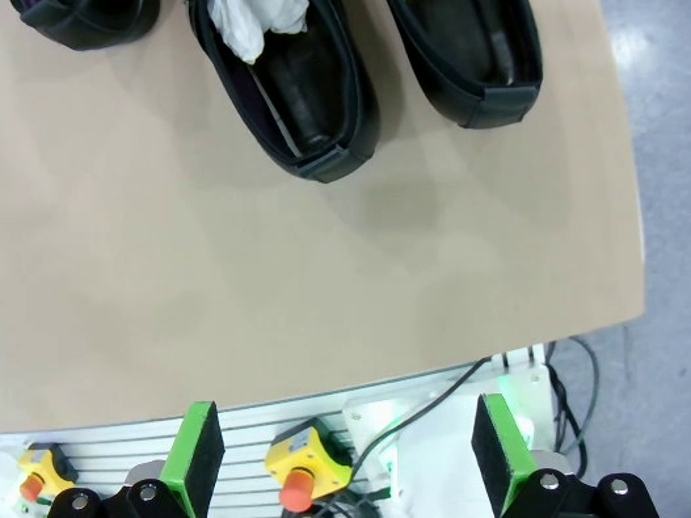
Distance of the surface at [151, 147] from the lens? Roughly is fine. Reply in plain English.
In this image, the depth of the surface at [151, 147] is roughly 32 centimetres.
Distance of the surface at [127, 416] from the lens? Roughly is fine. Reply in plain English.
In this image, the depth of the surface at [127, 416] is roughly 42 centimetres.
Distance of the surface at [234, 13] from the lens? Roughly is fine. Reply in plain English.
In this image, the depth of the surface at [234, 13] is roughly 22 centimetres.
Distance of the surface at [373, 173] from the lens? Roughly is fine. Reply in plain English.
In this image, the depth of the surface at [373, 173] is roughly 31 centimetres.
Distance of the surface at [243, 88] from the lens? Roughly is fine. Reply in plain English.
In this image, the depth of the surface at [243, 88] is roughly 24 centimetres.
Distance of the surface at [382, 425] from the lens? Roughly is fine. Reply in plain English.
In this image, the depth of the surface at [382, 425] is roughly 53 centimetres.
